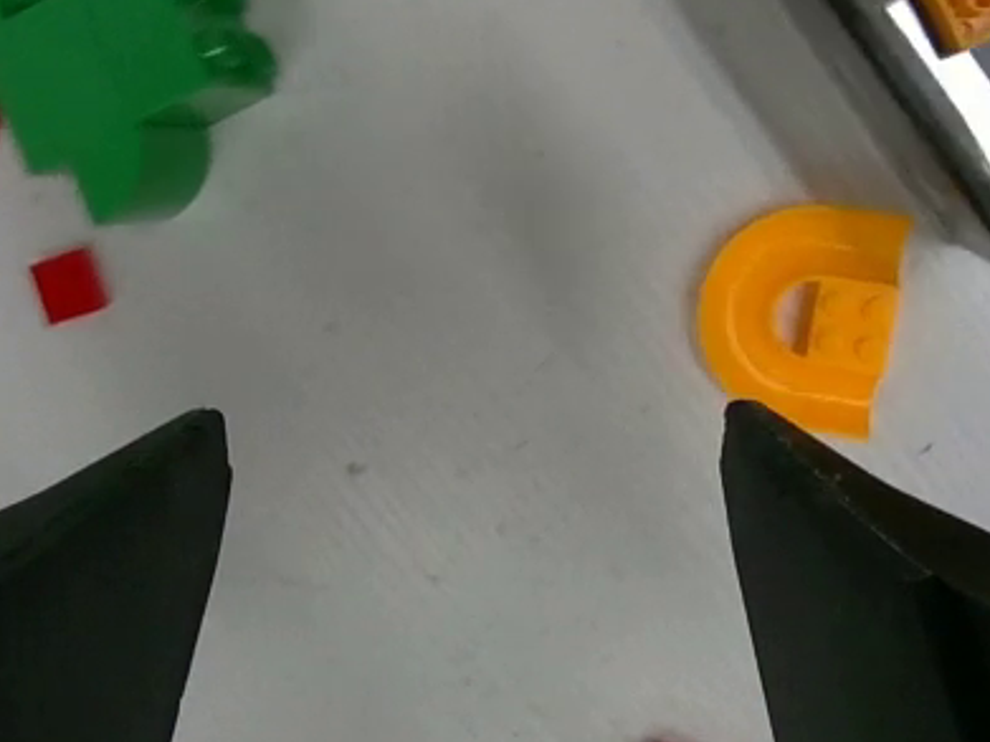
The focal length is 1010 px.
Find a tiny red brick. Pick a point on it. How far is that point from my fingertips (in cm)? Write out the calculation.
Where the fingertips would meet: at (473, 428), depth ≈ 14.9 cm
Tiny red brick: at (67, 279), depth ≈ 24.8 cm
Forward = object depth − fingertip depth = 24.8 − 14.9 = 9.9 cm
Right of the fingertips ≈ -10.5 cm
Down from the fingertips ≈ -2.4 cm
Distance = √(forward² + right² + down²) = √(9.9² + (-10.5)² + (-2.4)²) = 14.6 cm
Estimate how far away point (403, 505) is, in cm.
24.2
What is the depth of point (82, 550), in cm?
9.9
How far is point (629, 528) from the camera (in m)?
0.231
